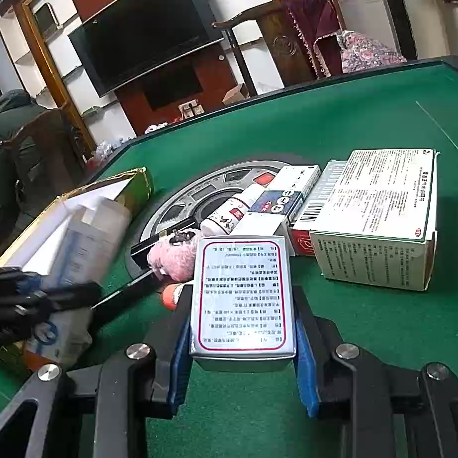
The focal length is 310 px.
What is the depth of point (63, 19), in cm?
201.4
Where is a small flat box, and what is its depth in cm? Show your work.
Pixel: (241, 295)
Edges: (192, 297), (293, 297)
Span in pixels = 293 - 192 = 101 px
Physical span ≈ 3.4 cm
Distance from the camera = focal length × physical span / span in pixels = 310 × 3.4 / 101 = 10.4 cm
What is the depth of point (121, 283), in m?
0.275
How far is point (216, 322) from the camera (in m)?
0.094
